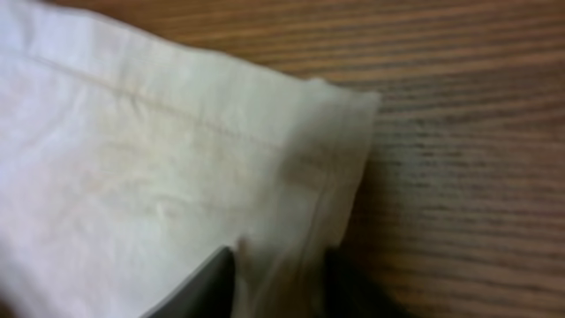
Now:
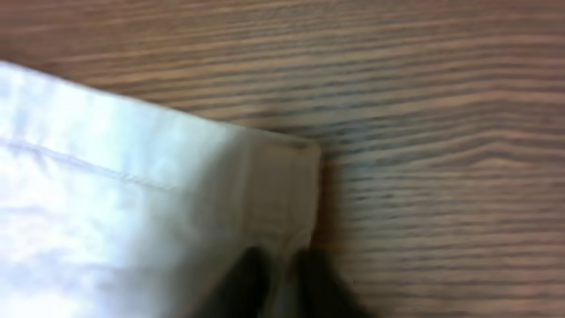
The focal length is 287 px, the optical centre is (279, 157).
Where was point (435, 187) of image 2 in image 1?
[510, 148]
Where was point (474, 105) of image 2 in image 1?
out of view
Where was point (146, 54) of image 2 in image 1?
[230, 15]
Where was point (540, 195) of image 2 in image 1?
out of view
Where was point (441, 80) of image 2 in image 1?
[526, 37]
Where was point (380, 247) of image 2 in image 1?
[443, 205]
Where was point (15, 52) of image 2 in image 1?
[126, 16]
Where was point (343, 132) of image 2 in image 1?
[411, 87]
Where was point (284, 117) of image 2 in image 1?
[352, 72]
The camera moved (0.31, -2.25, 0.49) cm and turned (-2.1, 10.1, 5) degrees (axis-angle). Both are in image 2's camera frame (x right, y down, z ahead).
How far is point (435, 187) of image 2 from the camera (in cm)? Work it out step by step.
In image 1: (510, 148)
Lens distortion: small
With the camera's turn undone = (510, 148) rotated by (2.1, -10.1, -5) degrees = (435, 123)
Shift in y = 123 - 187 = -64 px
Pixels from centre = 123 - 157 = -34 px
Depth = (focal length × move down - pixels from centre × move ahead) / shift = (287 × (-2.25) - (-34) × 0.49) / (-64) = (-645.75 - (-16.66)) / (-64) = -629.09 / (-64) = 9.8 cm
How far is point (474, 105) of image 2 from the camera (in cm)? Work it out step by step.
In image 1: out of view, so can't triangulate
Estimated depth ≈ 9.9 cm
